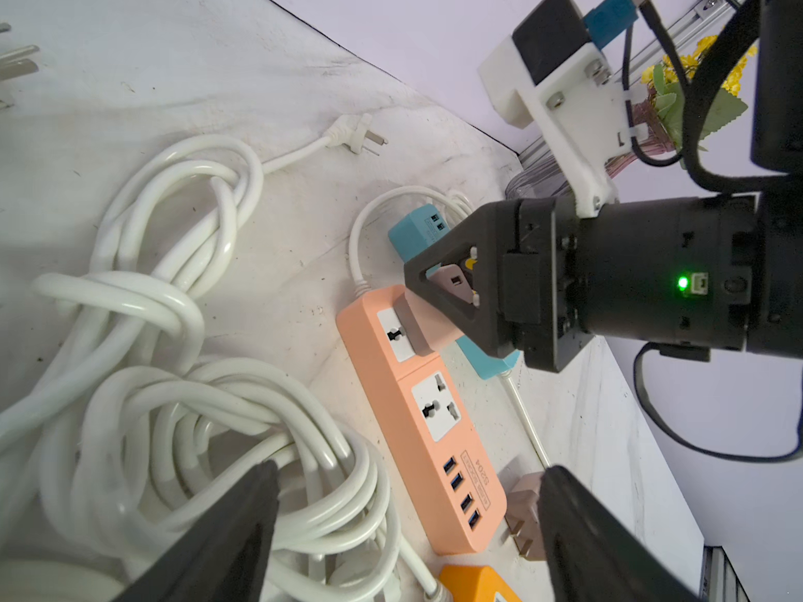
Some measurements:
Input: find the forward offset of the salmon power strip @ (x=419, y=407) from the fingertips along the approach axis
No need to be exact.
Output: 0.10 meters.
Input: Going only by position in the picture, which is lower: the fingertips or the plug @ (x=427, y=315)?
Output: The fingertips.
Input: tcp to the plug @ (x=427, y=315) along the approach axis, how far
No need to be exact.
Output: 0.13 meters.
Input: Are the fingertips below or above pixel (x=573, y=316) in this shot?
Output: Below.
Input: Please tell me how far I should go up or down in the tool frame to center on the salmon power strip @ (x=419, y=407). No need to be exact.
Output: 0.07 meters down.
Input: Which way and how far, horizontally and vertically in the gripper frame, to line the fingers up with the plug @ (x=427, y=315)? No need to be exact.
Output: 0.01 meters right, then 0.03 meters down.
